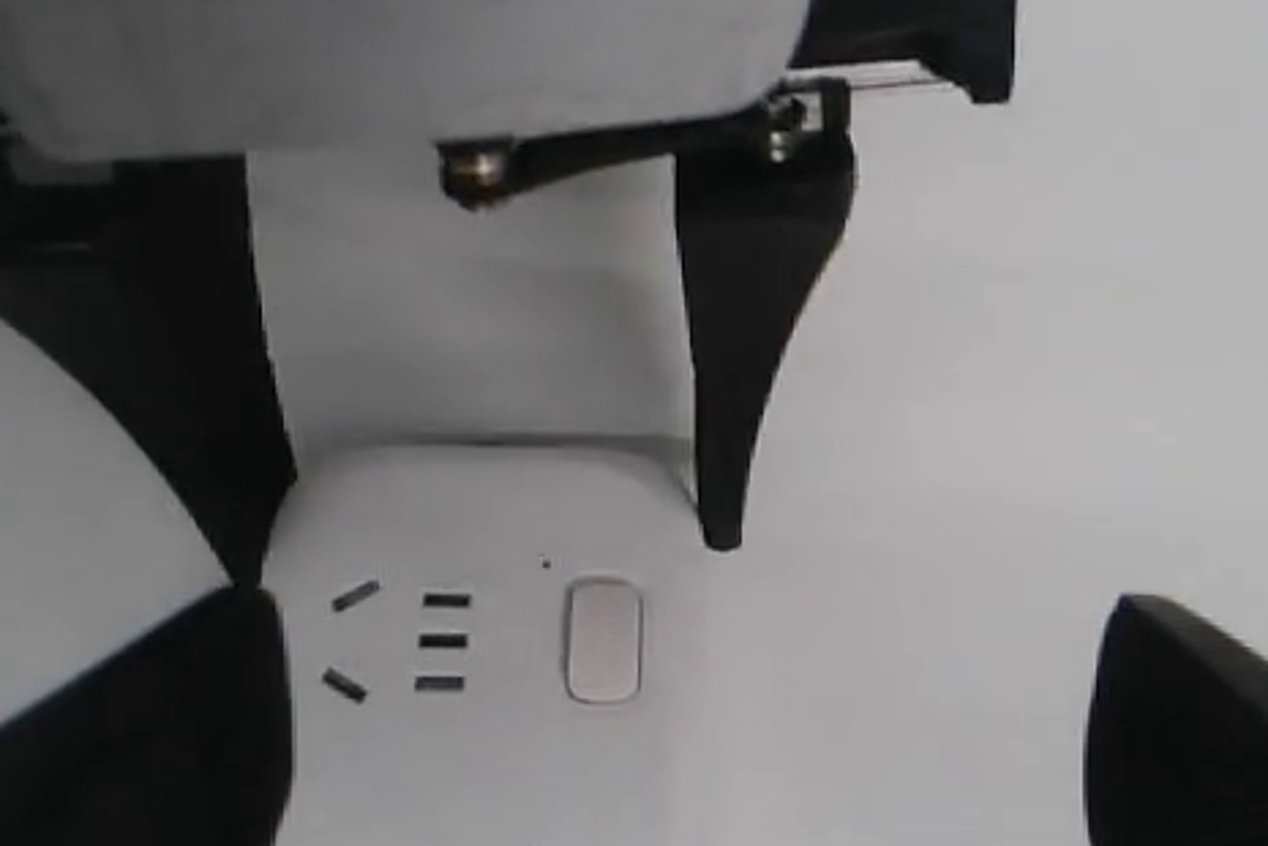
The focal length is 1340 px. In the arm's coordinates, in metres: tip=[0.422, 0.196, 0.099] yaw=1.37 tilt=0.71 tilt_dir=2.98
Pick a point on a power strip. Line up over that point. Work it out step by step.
Power strip: pixel (462, 790)
Going straight down, the gripper lands at: (687, 808)
Error right in the picture ≈ -0.033 m
Error up in the picture ≈ 0.002 m
Picture right, in the arm's axes = (cos(yaw), sin(yaw)) = (cos(1.37), sin(1.37)) = (0.199, 0.980)
Picture up, in the arm's axes = (-sin(yaw), cos(yaw)) = (-0.980, 0.199)
Move = error right × picture right + error up × picture up = -0.033 × (0.199, 0.980) + 0.002 × (-0.980, 0.199) = (-0.009, -0.032) m
New position = tip + move = (0.422, 0.196) + (-0.009, -0.032) = (0.413, 0.164) m
Distance to move = √((-0.009)² + (-0.032)²) = 0.033 m
Lined up before the move (within 0.02 m)? 0.033 ≥ 0.02, so no
